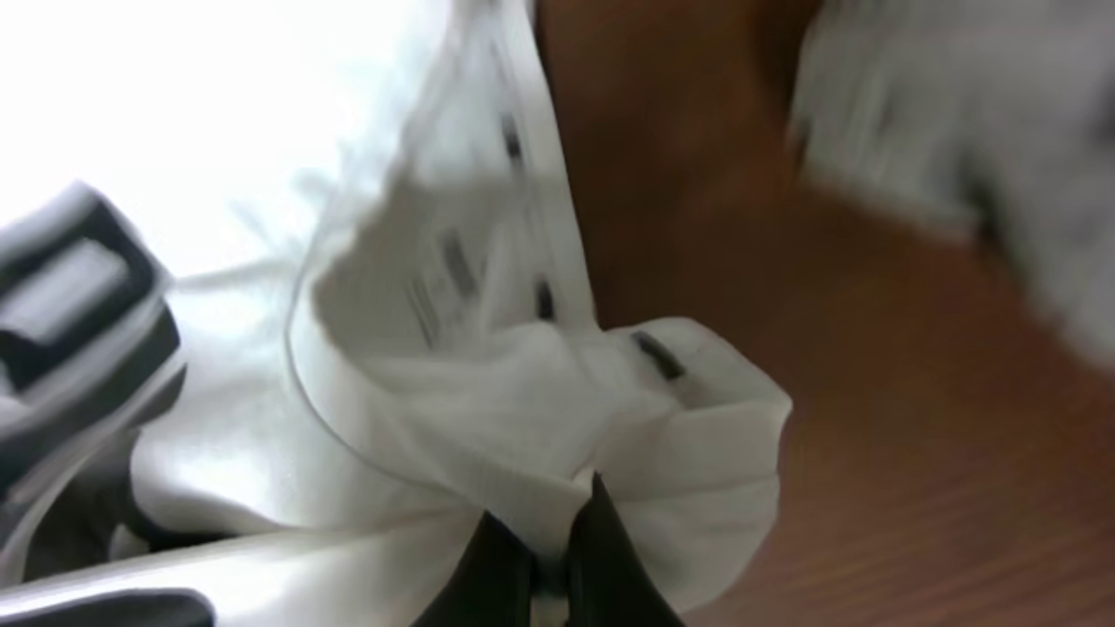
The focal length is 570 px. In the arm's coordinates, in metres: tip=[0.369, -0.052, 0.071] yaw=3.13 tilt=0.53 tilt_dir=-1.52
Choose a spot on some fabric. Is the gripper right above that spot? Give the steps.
Fabric: pixel (953, 107)
Where the gripper would land: (562, 449)
Offset right in the picture ≈ 0.096 m
Offset up in the picture ≈ 0.089 m
Picture right, in the arm's axes = (cos(yaw), sin(yaw)) = (cos(3.13), sin(3.13)) = (-1.000, 0.012)
Picture up, in the arm's axes = (-sin(yaw), cos(yaw)) = (-0.012, -1.000)
Move = offset right · picture right + offset up · picture up = 0.096 · (-1.000, 0.012) + 0.089 · (-0.012, -1.000) = (-0.097, -0.088) m
Target = tip + move = (0.369, -0.052) + (-0.097, -0.088) = (0.272, -0.140) m
Distance to move = √((-0.097)² + (-0.088)²) = 0.131 m
Lined up (within 0.02 m)? 0.131 ≥ 0.02, so no
